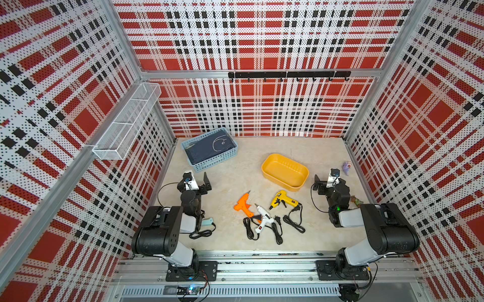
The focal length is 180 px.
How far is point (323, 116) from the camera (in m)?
1.164
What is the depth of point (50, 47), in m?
0.521
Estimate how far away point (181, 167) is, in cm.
109.7
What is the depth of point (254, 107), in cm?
111.1
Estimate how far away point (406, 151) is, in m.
0.801
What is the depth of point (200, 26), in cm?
77.2
